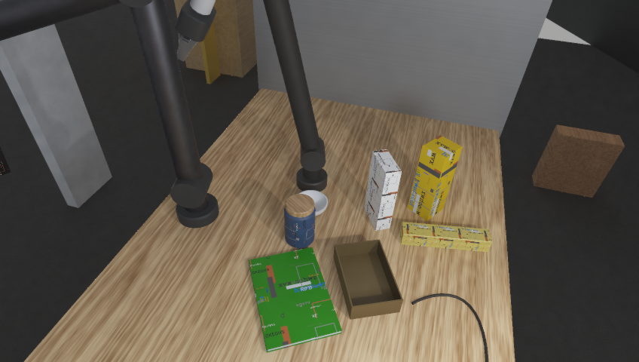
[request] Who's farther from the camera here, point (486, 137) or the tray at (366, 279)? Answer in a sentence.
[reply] My answer is point (486, 137).
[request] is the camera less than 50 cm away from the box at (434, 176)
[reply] no
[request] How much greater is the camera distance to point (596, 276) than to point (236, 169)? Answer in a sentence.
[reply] The gap is 92.0 cm.
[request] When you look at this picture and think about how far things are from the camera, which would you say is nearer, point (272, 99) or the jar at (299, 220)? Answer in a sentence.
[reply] The jar at (299, 220) is the nearer one.
